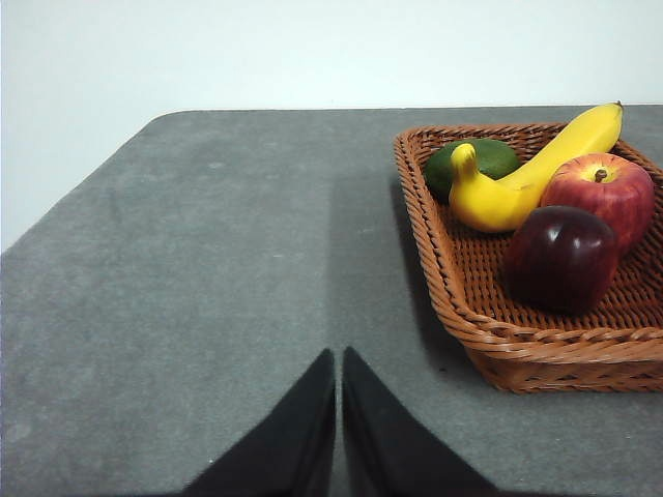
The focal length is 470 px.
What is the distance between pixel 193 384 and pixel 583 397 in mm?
215

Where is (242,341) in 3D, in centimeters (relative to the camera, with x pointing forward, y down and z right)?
(29.6, 5.8, -6.1)

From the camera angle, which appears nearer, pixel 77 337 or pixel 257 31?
pixel 77 337

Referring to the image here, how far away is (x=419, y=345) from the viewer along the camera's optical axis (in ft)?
0.95

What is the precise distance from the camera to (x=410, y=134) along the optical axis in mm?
432

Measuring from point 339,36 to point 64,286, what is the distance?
1.622 ft

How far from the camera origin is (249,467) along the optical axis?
0.238 feet

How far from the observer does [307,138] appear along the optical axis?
2.018 ft

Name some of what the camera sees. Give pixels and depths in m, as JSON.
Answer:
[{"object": "green fruit", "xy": [488, 159], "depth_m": 0.395}]

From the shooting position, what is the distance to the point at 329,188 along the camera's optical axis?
48.2cm

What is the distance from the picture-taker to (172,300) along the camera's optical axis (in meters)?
0.33

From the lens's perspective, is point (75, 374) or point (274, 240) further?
point (274, 240)

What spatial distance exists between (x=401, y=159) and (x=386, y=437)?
0.32 metres

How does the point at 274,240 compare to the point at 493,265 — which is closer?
the point at 493,265

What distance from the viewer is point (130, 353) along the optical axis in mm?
289

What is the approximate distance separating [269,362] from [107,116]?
0.59 m

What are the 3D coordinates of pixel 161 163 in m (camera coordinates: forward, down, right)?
(0.548, -0.100, -0.207)

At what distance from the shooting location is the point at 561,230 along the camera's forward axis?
10.47 inches
